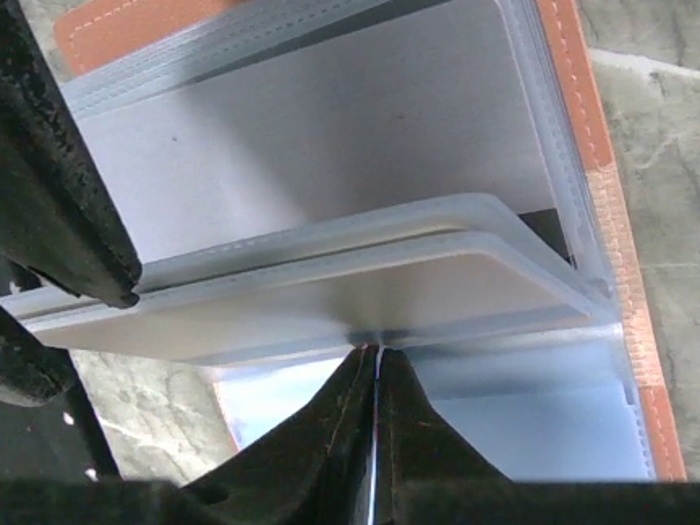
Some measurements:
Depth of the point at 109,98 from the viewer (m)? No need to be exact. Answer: 0.14 m
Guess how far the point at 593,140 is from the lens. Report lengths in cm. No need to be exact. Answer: 12 cm
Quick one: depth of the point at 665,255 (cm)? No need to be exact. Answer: 12 cm
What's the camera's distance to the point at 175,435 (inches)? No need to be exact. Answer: 8 in
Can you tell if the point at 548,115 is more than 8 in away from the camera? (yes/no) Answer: No
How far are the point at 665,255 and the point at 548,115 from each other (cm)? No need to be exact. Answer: 3 cm
